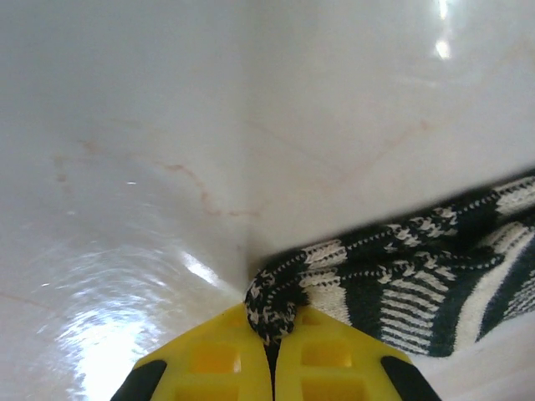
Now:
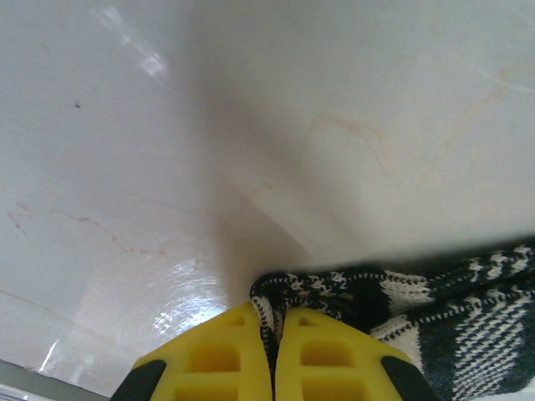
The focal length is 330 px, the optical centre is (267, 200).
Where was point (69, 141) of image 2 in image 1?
[224, 38]
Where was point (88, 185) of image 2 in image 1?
[212, 113]
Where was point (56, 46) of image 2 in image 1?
out of view
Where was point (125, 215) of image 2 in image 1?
[241, 160]
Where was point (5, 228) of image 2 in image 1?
[37, 183]
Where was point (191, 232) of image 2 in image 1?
[309, 184]
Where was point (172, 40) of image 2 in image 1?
out of view
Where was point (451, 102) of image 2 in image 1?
out of view
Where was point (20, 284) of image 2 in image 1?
[18, 275]
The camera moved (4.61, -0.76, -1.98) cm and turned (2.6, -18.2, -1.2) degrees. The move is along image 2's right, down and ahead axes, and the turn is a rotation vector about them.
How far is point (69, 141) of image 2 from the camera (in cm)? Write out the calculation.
Same point in image 1: (224, 38)
Lens distortion: small
Corrected for the turn = (224, 38) rotated by (-2.6, 18.2, 1.2) degrees = (333, 55)
Parallax in x = 333 − 69 = 264 px
Pixels from centre = 333 − 267 = 66 px
Depth = (focal length × move right − pixels from centre × move ahead) / parallax = (330 × 4.61 − 66 × (-1.98)) / 264 = (1521.3 − (-130.68)) / 264 = 1651.98 / 264 = 6.3 cm
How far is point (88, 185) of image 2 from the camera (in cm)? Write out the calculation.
Same point in image 1: (212, 113)
Lens distortion: small
Corrected for the turn = (212, 113) rotated by (-2.6, 18.2, 1.2) degrees = (319, 129)
Parallax in x = 319 − 88 = 231 px
Pixels from centre = 319 − 267 = 52 px
Depth = (focal length × move right − pixels from centre × move ahead) / parallax = (330 × 4.61 − 52 × (-1.98)) / 231 = (1521.3 − (-102.96)) / 231 = 1624.26 / 231 = 7.0 cm
